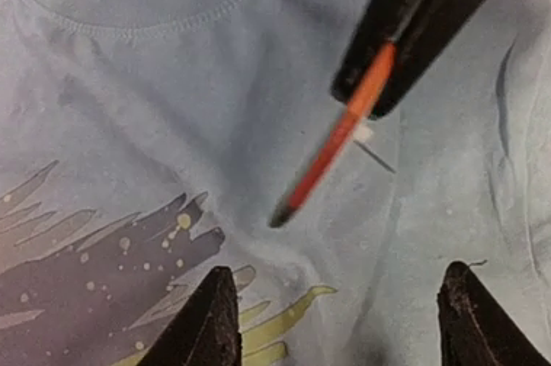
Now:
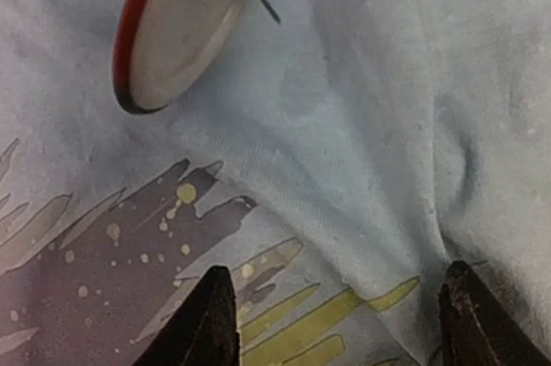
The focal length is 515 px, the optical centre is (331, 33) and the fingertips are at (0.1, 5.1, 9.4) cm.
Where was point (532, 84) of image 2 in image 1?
[456, 180]
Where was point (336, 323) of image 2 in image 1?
[283, 332]
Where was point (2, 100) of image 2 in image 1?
[46, 129]
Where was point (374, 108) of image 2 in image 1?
[335, 177]
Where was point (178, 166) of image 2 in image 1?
[179, 199]
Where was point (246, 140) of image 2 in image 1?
[231, 187]
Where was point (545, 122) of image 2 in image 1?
[461, 207]
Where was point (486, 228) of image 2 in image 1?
[407, 276]
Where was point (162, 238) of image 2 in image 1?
[162, 253]
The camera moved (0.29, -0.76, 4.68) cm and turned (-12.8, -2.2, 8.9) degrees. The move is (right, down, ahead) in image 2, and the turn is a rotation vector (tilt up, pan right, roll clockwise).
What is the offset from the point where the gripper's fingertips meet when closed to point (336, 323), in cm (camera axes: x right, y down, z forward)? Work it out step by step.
Same point in image 1: (283, 332)
Lens distortion: too large to triangulate
Depth ≈ 9.9 cm
Right of the camera ≈ 0.1 cm
Down from the camera ≈ 6.3 cm
Offset = (right, down, depth) - fingertips = (0.1, 6.3, 9.9) - (0.1, 5.1, 9.4) = (0.0, 1.2, 0.5) cm
Would closing now pinch that exact spot? maybe
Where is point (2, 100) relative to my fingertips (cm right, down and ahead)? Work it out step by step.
Same point in image 1: (46, 129)
Lens distortion: too large to triangulate
Depth ≈ 12.9 cm
Right of the camera ≈ -9.7 cm
Down from the camera ≈ 2.0 cm
Offset = (right, down, depth) - fingertips = (-9.7, 2.0, 12.9) - (0.1, 5.1, 9.4) = (-9.8, -3.1, 3.5) cm
Would closing now pinch that exact spot? no
